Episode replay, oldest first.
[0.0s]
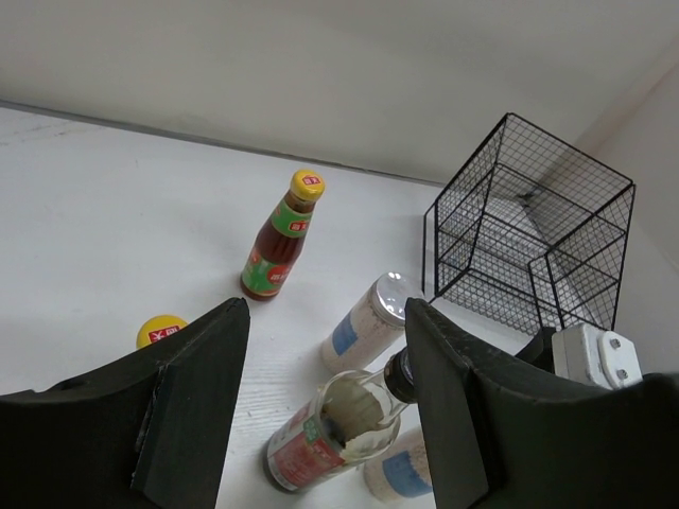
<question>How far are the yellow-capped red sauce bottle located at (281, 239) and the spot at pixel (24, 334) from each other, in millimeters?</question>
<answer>259</answer>
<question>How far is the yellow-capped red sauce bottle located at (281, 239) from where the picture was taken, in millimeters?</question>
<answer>434</answer>
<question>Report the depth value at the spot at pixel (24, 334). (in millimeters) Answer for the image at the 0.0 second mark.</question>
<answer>387</answer>
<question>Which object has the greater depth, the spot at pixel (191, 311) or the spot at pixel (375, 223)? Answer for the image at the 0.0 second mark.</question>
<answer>spot at pixel (375, 223)</answer>
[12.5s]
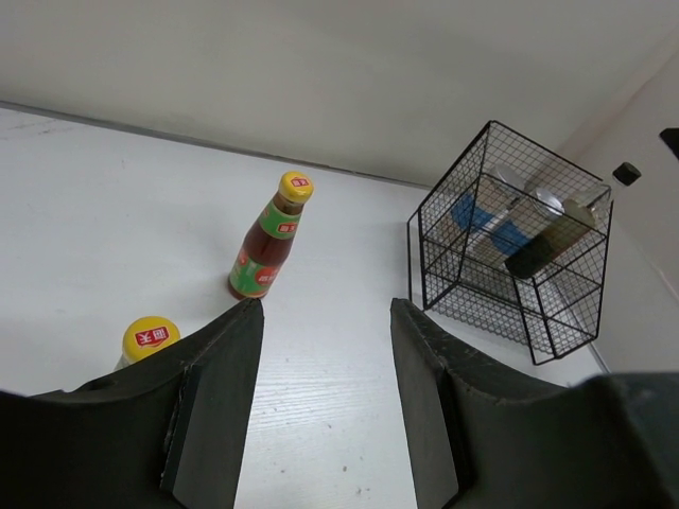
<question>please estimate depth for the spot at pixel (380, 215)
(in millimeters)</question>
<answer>743</answer>
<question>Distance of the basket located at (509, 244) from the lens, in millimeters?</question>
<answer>692</answer>
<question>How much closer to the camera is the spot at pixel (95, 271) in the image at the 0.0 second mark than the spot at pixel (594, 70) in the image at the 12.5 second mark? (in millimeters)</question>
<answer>312</answer>
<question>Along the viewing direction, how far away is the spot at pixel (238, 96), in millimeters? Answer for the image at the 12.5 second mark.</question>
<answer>622</answer>
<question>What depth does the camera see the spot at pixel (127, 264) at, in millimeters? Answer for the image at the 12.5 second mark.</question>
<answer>473</answer>
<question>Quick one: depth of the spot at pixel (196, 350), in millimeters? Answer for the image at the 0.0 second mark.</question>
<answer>95</answer>
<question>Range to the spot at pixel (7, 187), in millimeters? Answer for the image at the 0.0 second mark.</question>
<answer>466</answer>
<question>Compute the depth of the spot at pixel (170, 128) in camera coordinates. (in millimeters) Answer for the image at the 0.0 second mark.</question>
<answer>633</answer>
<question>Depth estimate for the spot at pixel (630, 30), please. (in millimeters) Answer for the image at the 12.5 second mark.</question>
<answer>710</answer>
